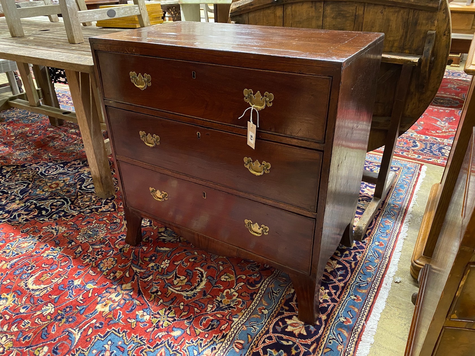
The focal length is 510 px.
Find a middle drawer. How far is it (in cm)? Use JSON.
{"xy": [219, 156], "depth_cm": 167.8}
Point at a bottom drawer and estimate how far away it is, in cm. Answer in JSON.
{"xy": [221, 216], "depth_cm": 180.7}
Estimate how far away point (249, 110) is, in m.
1.54
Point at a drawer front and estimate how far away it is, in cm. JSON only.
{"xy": [220, 93], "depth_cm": 156.5}
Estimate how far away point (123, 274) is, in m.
2.02
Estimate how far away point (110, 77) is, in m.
1.80
